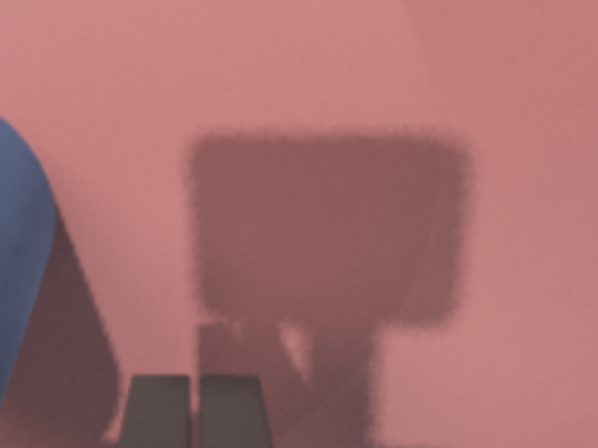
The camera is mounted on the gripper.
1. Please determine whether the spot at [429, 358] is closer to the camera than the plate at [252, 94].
nope
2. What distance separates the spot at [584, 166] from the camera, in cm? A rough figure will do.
From where the picture was taken, the spot at [584, 166] is about 14 centimeters away.
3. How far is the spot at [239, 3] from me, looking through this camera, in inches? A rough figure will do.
Looking through the camera, the spot at [239, 3] is about 5 inches away.
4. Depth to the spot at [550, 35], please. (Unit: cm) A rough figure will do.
Along the camera's viewing axis, the spot at [550, 35] is 13 centimeters out.
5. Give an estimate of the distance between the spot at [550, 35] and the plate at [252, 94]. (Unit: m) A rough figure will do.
The direct distance between the spot at [550, 35] and the plate at [252, 94] works out to 0.05 meters.
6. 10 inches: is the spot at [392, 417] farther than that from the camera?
nope
